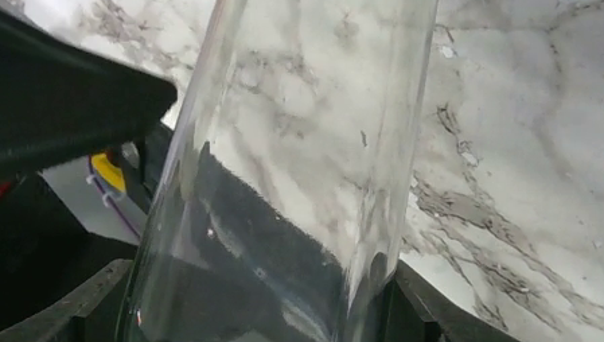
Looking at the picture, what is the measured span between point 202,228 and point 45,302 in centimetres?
10.8

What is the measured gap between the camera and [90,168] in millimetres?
634

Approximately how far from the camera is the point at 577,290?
9.24 inches

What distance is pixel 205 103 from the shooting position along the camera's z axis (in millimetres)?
131

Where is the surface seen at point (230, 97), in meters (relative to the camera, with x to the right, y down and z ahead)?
(-0.016, -0.016, 0.130)

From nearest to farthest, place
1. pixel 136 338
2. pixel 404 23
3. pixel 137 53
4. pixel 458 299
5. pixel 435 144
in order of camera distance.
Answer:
pixel 136 338 → pixel 404 23 → pixel 435 144 → pixel 458 299 → pixel 137 53

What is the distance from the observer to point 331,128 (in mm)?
131

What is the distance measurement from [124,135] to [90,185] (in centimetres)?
58.3

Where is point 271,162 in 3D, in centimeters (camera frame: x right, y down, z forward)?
(-0.7, -0.2, 12.7)

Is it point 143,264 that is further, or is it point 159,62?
point 159,62

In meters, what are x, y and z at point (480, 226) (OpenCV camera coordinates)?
(0.079, 0.025, 0.259)

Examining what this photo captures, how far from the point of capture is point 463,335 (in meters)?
0.092

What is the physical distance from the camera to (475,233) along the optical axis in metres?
0.263

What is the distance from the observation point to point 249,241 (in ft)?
0.403

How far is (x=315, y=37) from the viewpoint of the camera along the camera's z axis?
0.441 feet

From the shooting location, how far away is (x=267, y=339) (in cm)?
11.9

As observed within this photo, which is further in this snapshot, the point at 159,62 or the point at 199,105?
the point at 159,62

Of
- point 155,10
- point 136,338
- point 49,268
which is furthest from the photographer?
point 155,10

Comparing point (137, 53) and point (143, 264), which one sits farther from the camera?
point (137, 53)

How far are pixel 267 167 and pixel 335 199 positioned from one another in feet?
0.055

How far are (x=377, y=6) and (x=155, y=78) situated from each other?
5.6cm

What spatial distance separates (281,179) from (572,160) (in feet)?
0.445

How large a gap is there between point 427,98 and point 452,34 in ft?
0.104
